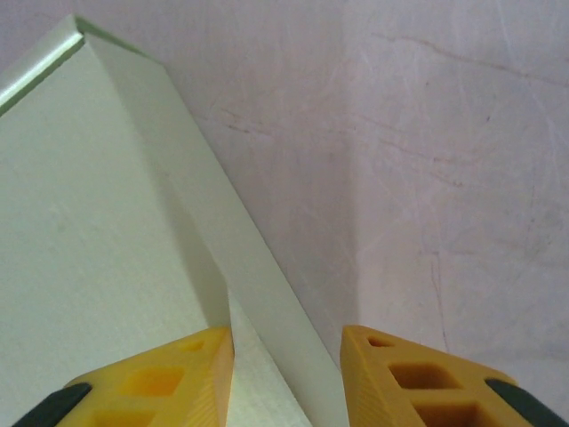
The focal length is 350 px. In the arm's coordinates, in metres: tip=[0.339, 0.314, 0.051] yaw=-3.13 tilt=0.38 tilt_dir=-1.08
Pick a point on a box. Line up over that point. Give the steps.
Box: at (90, 223)
Spot straight below the gripper: (290, 334)
Gap right in the image ≈ -0.056 m
Gap up in the image ≈ 0.032 m
Image right, in the arm's axes = (cos(yaw), sin(yaw)) = (cos(-3.13), sin(-3.13)) = (-1.000, -0.012)
Image up, in the arm's axes = (-sin(yaw), cos(yaw)) = (0.012, -1.000)
Move = gap right * image right + gap up * image up = -0.056 * (-1.000, -0.012) + 0.032 * (0.012, -1.000) = (0.056, -0.031) m
New position = tip + move = (0.339, 0.314) + (0.056, -0.031) = (0.395, 0.283) m
Distance to move = sqrt(0.056^2 + (-0.031)^2) = 0.064 m
Lined up before moving (within 0.02 m)? 0.064 >= 0.02, so no
